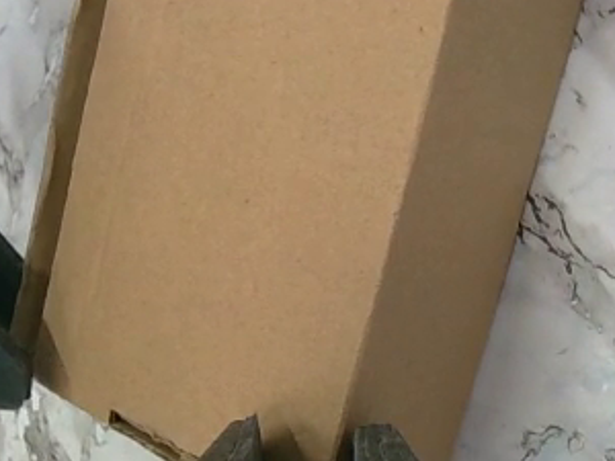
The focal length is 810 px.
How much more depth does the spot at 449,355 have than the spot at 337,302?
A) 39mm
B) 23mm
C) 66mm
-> B)
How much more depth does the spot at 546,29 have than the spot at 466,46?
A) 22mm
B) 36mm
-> A)
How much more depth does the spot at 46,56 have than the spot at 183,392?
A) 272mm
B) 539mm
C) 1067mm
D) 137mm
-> D)
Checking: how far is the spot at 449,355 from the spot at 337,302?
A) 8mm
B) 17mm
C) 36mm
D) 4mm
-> C)
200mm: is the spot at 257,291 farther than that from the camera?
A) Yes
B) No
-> B)
